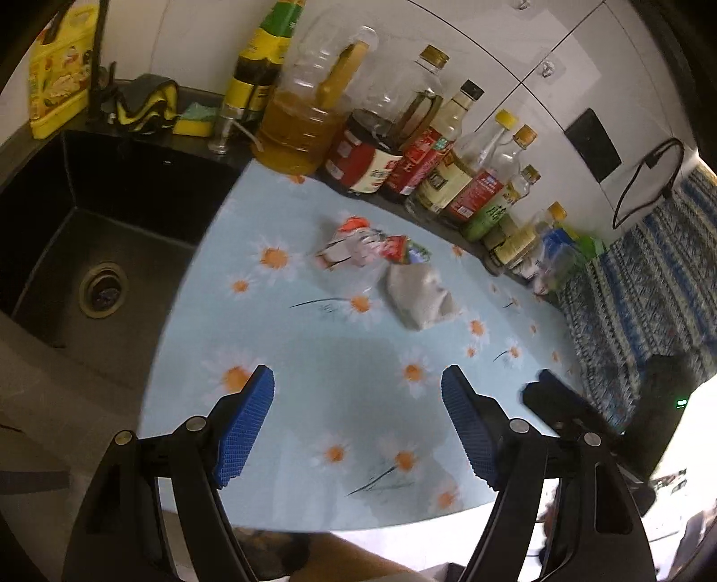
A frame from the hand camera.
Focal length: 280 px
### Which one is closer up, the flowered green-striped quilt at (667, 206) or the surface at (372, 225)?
Not in view

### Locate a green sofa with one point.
No green sofa in this image

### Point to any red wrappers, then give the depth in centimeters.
(354, 244), 30.4 cm

